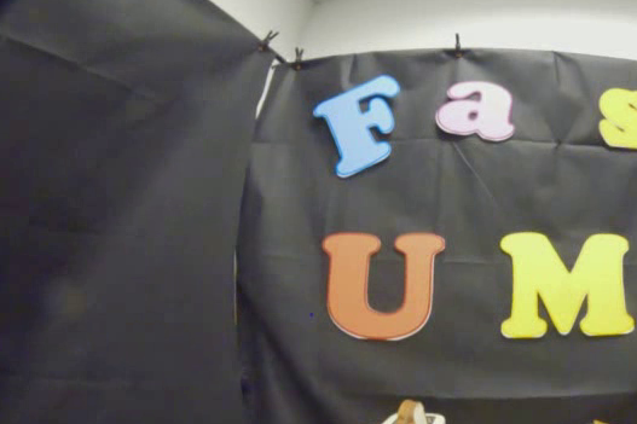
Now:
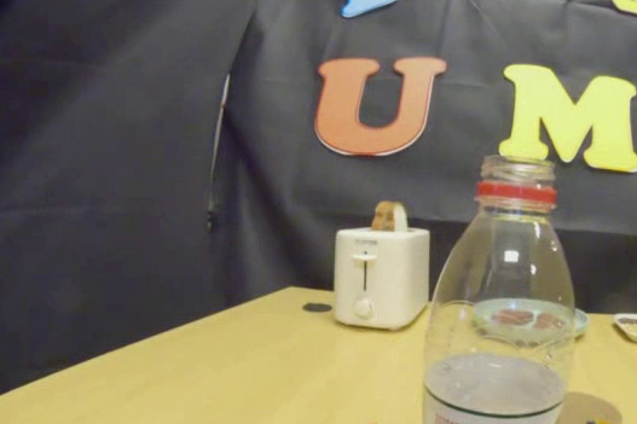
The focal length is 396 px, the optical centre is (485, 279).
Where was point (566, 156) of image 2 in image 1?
[563, 329]
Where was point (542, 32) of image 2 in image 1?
[534, 187]
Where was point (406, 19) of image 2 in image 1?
[401, 182]
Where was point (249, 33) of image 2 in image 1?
[247, 192]
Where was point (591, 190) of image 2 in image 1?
[588, 355]
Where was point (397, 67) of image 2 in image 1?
[398, 245]
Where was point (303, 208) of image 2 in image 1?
[329, 387]
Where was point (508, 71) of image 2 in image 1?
[504, 243]
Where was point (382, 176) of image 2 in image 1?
[396, 358]
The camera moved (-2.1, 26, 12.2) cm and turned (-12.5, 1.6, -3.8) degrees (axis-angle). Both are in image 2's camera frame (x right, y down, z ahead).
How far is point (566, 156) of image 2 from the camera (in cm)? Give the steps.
Match in image 1: (563, 329)
Lens distortion: too large to triangulate
Depth by eye ≈ 85.2 cm
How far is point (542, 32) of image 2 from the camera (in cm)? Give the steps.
Match in image 1: (534, 187)
Lens distortion: too large to triangulate
Depth by eye ≈ 84.4 cm
